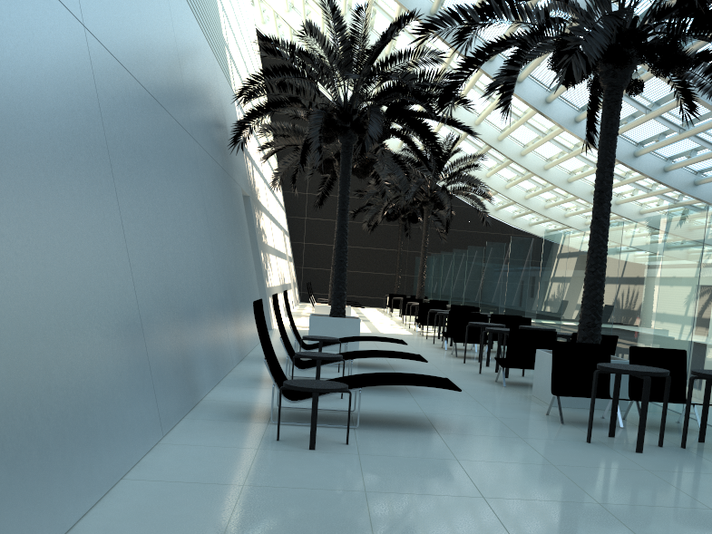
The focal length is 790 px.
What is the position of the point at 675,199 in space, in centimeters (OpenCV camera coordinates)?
(1019, -212, 2543)

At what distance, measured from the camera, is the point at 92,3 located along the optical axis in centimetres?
700

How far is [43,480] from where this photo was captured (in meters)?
3.91

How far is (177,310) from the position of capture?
320 inches

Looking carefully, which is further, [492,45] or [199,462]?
[492,45]

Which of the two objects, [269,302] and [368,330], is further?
[368,330]

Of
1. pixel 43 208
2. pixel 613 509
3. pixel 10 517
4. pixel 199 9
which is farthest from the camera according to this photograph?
pixel 199 9

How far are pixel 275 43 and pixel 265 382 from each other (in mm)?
8347

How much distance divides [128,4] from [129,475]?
5.23m

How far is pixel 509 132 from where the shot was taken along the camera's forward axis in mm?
26684

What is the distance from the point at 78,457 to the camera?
4.45 meters

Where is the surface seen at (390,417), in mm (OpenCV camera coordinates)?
(362, 1587, 8232)

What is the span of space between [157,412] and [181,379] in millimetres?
1230

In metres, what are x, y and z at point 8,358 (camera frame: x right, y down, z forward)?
(-1.65, 0.44, 3.81)

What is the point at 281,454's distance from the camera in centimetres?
618

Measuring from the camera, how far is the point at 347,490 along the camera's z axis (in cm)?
524

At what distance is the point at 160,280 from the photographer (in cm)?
757

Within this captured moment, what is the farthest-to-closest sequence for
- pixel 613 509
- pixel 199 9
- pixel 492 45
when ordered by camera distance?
1. pixel 199 9
2. pixel 492 45
3. pixel 613 509

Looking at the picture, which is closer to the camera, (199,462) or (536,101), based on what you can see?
(199,462)

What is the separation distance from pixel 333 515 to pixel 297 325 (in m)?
17.5

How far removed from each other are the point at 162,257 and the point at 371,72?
361 inches

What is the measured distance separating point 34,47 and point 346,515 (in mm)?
3448

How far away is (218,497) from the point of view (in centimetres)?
488
